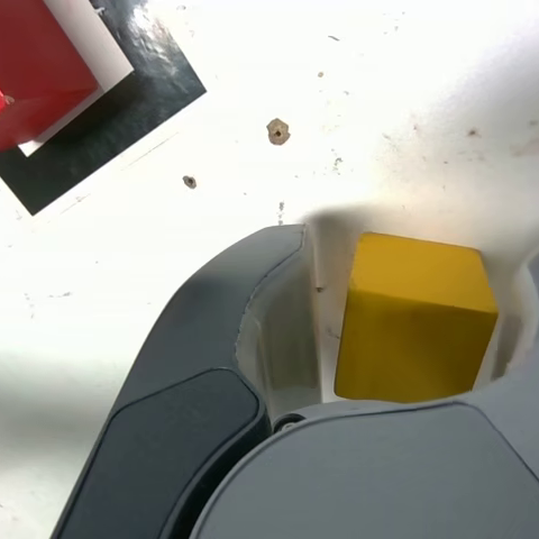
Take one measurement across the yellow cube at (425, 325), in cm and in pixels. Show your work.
Physical span ~ 3.8 cm
Endpoints: (345, 313), (491, 335)
Span in the image = sqrt((491 - 345)**2 + (335 - 313)**2) = 148 px
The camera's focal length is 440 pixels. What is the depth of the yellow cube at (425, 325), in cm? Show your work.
Depth = focal length * physical span / span in the image = 440 * 3.8 / 148 = 11.3 cm
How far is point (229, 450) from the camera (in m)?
0.064
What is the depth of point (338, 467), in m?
0.055
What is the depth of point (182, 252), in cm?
17.5
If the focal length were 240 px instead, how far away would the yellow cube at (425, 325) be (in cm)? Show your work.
Depth = focal length * physical span / span in the image = 240 * 3.8 / 148 = 6.2 cm
